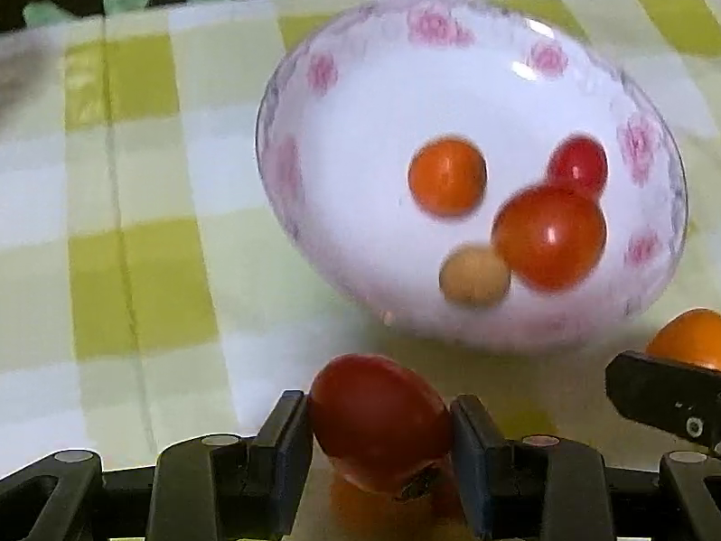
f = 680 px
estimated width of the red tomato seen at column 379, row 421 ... 3 cm.
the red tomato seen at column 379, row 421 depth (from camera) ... 14 cm.
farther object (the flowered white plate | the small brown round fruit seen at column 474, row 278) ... The flowered white plate.
